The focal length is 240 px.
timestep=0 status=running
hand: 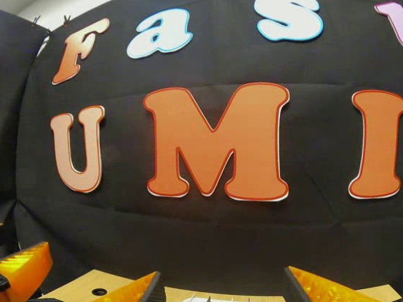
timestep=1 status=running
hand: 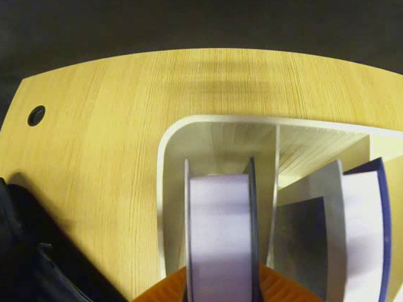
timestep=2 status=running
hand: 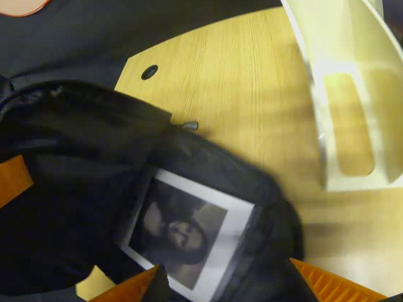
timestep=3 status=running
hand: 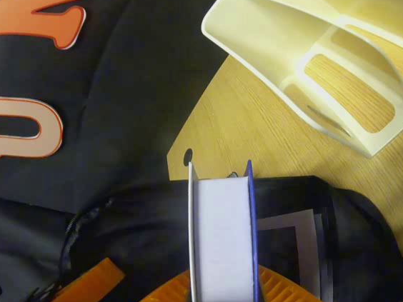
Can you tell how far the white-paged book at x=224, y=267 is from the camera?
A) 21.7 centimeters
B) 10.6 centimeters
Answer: B
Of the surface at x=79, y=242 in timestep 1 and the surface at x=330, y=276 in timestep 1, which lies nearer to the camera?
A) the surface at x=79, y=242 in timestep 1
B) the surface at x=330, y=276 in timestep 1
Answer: B
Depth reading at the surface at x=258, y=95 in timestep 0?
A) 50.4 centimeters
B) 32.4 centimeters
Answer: A
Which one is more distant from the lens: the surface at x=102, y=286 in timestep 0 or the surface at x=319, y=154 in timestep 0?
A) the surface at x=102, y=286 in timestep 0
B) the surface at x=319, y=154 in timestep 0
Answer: A
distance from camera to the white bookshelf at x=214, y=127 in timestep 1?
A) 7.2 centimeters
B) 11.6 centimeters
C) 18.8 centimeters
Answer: C
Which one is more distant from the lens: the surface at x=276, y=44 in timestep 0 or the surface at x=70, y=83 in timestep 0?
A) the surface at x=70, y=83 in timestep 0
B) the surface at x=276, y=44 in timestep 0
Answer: A
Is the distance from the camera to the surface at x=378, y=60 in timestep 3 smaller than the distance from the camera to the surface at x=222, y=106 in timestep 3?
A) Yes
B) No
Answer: A
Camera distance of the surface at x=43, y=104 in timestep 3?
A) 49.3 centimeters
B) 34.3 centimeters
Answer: A
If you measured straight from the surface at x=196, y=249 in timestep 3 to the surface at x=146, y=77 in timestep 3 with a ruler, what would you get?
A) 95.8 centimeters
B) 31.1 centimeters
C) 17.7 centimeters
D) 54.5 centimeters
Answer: D
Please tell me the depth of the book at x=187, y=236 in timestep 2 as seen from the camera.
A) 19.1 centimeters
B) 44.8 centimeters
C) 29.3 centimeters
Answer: C
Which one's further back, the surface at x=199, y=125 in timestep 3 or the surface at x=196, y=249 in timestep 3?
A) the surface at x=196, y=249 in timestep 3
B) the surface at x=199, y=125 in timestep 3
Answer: B
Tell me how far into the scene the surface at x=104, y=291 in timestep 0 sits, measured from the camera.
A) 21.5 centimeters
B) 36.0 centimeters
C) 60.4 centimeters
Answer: C
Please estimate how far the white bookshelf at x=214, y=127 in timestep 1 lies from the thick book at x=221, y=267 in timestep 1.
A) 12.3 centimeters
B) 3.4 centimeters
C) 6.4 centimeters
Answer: A
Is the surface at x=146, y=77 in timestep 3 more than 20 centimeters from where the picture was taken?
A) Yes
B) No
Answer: A
